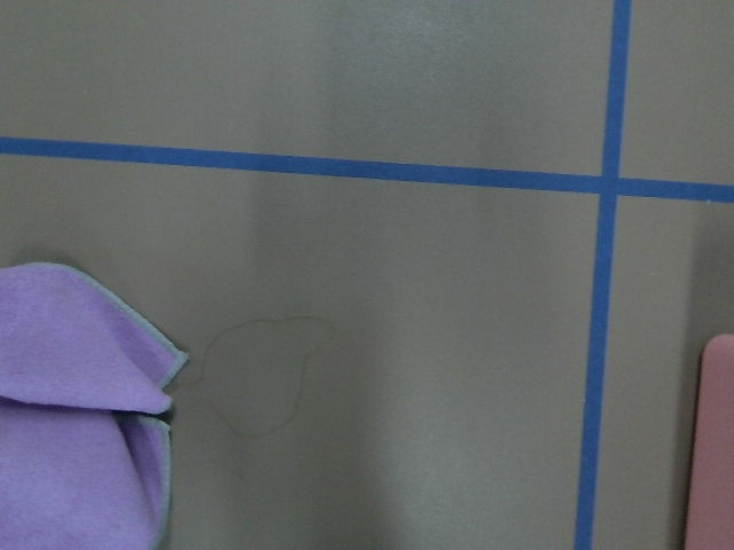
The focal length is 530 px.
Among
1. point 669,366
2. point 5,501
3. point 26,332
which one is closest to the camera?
point 5,501

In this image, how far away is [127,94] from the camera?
0.320 meters

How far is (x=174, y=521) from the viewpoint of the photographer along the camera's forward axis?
0.321 meters

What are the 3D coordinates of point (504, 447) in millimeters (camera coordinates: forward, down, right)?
(309, 102, 79)

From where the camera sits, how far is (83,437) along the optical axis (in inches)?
10.89

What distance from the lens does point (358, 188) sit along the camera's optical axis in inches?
12.32

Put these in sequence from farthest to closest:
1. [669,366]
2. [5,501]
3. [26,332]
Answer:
[669,366] → [26,332] → [5,501]

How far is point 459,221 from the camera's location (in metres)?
0.310

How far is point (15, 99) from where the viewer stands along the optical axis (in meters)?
0.323

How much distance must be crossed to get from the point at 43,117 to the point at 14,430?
7.38 inches

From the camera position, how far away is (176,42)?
0.318 metres

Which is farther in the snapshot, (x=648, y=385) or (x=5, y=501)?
(x=648, y=385)

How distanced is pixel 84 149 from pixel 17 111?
0.049 metres

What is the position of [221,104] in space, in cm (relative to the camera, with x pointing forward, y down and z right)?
(31.7, -10.1, -8.7)

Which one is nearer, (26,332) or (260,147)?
(26,332)

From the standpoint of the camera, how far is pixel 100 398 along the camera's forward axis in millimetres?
275

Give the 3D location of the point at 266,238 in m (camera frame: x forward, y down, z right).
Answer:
(0.316, -0.021, -0.061)

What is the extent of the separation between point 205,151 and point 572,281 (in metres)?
0.229

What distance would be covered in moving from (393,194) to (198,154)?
119 millimetres

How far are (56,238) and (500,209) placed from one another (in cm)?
26.8

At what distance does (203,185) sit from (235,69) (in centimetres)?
7.2

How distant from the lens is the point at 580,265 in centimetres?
30.7
